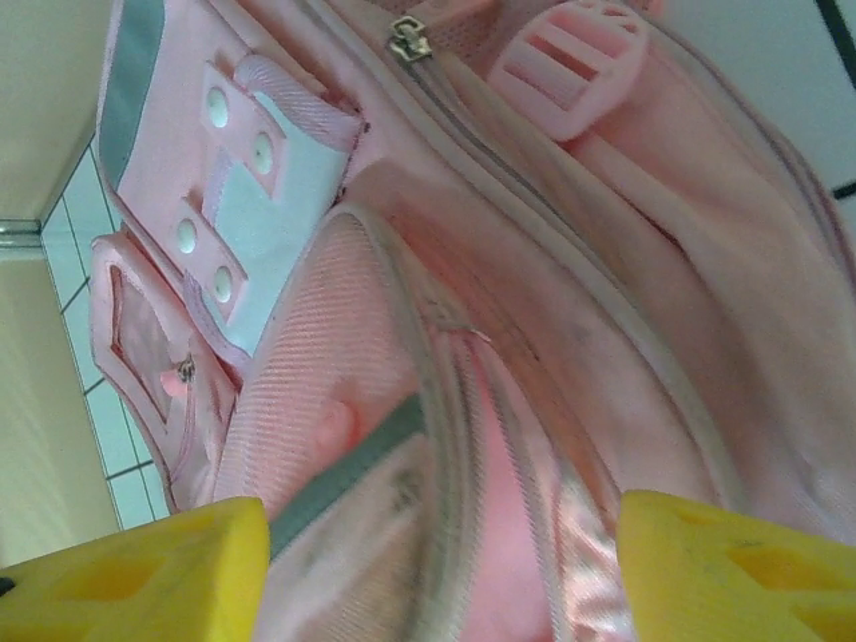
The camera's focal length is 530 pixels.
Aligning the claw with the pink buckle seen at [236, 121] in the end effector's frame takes 7 cm left and 5 cm up.
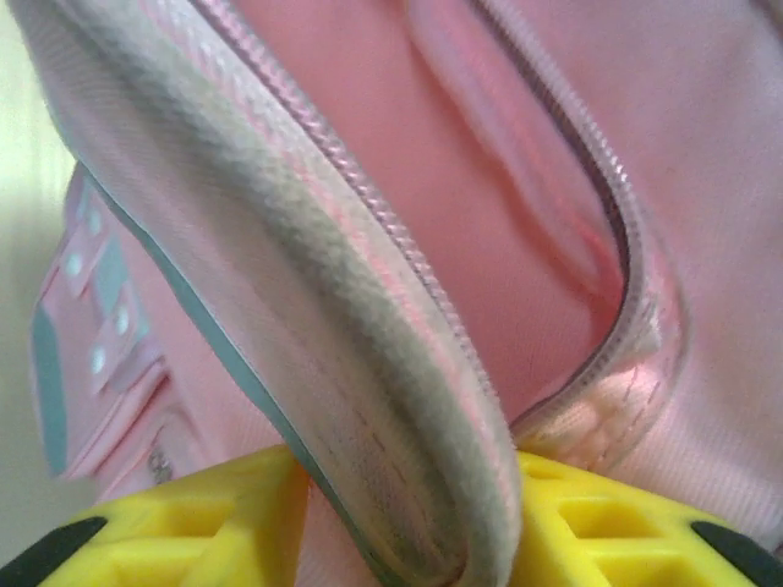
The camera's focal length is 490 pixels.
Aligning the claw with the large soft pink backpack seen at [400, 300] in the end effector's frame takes 0 cm right and 5 cm up.
